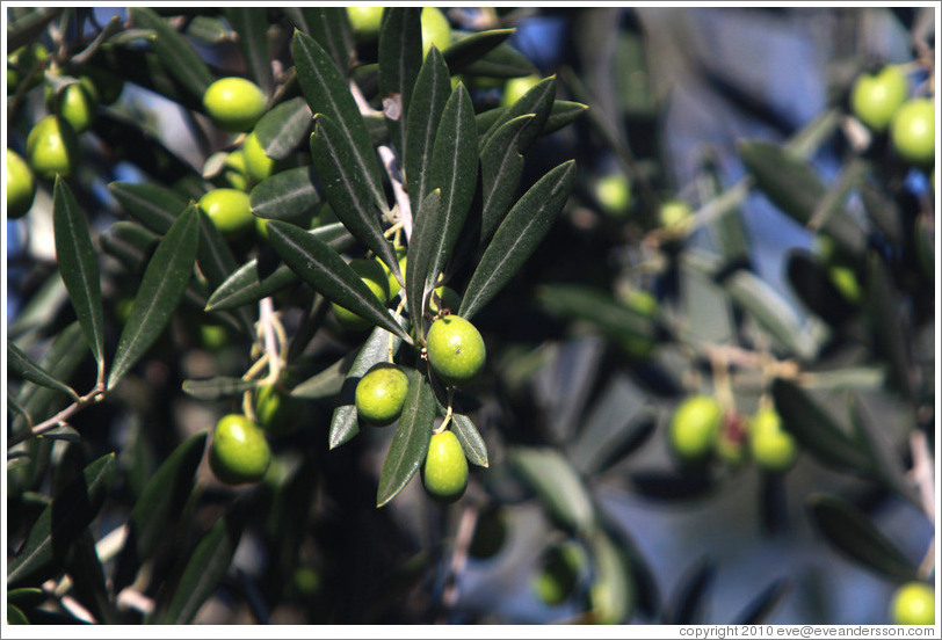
If you measured the narrow leaf at x=453, y=177 with a tape, what would you get along its longest side in cm? Number only.

5.5

Find the depth of the narrow leaf at x=453, y=177. In cm, please. Number only.

33.8

Measure the green olive at x=444, y=467 for me, longest side. In cm, please. Number only.

1.9

Using depth, how far is the green olive at x=444, y=467 from the narrow leaf at x=453, y=177 in cm? Number only.

7.7

